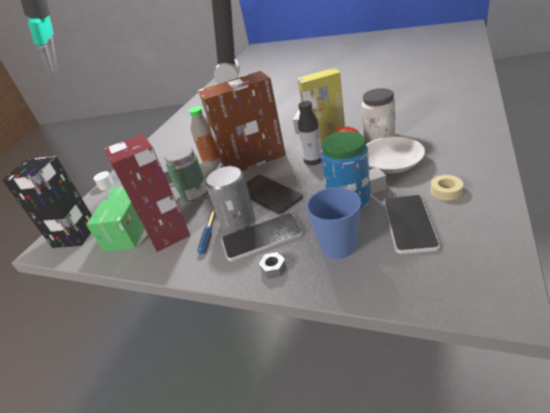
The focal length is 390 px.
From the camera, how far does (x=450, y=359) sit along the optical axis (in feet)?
4.582

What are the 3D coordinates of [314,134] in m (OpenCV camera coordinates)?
(0.089, -0.160, 0.873)

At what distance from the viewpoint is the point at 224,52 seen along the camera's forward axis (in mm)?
987

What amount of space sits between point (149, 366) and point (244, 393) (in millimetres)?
435

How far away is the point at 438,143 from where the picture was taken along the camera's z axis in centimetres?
89.2

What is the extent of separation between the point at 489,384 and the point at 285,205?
1.041 metres

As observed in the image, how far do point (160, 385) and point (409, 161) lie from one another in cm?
128.4

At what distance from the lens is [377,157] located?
2.897 ft

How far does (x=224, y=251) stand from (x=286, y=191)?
0.644ft

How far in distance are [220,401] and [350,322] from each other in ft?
3.455

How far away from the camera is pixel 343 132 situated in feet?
2.406

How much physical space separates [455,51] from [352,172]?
2.923 feet

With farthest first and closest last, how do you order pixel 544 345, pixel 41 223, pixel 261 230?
pixel 41 223, pixel 261 230, pixel 544 345

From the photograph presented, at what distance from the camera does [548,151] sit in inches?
87.37

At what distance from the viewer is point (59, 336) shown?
182.8cm

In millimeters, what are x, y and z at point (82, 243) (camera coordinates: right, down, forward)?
(-413, 80, 843)

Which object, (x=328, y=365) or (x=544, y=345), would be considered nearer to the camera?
(x=544, y=345)

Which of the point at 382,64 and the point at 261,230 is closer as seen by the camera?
the point at 261,230

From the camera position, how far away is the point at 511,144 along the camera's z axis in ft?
2.735

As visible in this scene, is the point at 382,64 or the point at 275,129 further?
the point at 382,64

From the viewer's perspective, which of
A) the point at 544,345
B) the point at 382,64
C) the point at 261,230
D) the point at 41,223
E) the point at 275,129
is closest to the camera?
the point at 544,345

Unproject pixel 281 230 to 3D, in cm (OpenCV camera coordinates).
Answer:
(1.2, 4.5, 74.5)

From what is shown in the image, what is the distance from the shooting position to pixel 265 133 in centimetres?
92.8
